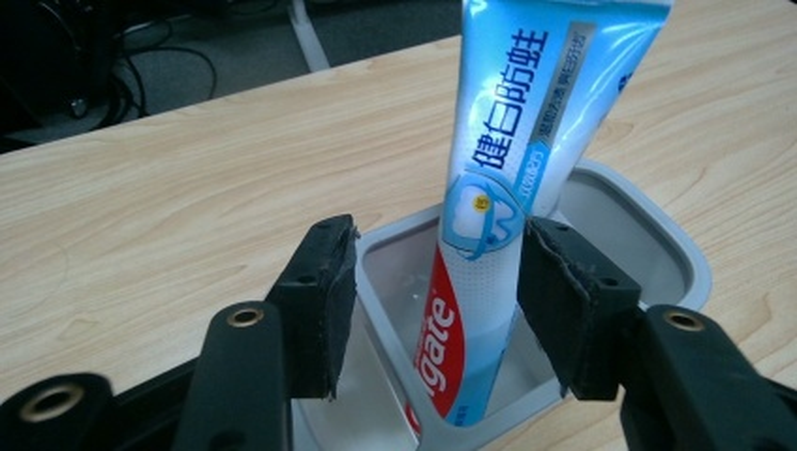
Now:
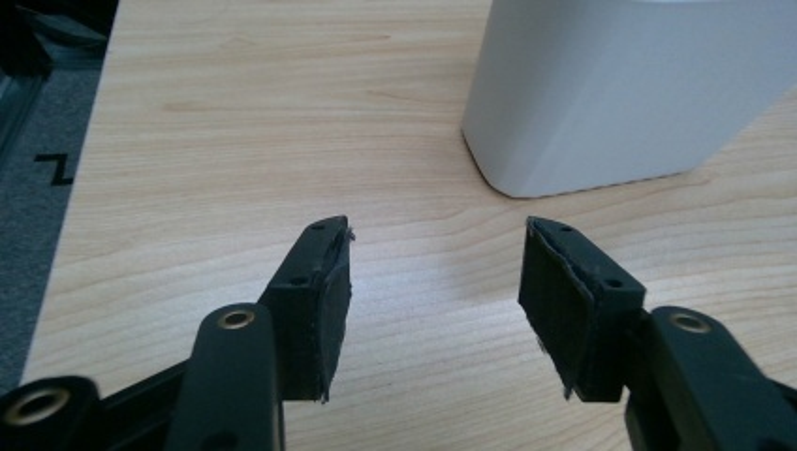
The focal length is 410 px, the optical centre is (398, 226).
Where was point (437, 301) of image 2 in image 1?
out of view
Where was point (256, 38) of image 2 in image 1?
[99, 313]
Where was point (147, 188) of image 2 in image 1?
out of view
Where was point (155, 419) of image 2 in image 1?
on the gripper
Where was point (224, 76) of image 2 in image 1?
hidden
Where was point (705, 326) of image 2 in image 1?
on the gripper
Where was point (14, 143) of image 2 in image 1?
out of view
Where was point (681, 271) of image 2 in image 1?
out of view
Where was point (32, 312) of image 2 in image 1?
out of view
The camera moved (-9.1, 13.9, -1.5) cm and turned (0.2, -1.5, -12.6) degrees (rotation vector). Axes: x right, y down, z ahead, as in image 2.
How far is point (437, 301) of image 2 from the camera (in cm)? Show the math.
Same point in image 1: out of view, so can't triangulate
Depth ≈ 18.3 cm
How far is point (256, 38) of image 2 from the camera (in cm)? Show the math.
Same point in image 1: (99, 313)
Lens distortion: small
Without the rotation = (99, 313) rotated by (-0.2, 1.5, 12.6) degrees = (103, 248)
Shift in y = 248 − 38 = 210 px
Pixels from centre = 248 − 226 = 22 px
Depth = (focal length × move down − pixels from centre × move ahead) ÷ shift = (410 × 13.9 − 22 × (-1.5)) ÷ 210 = (5699 − (-33)) ÷ 210 = 5732 ÷ 210 = 27.3 cm
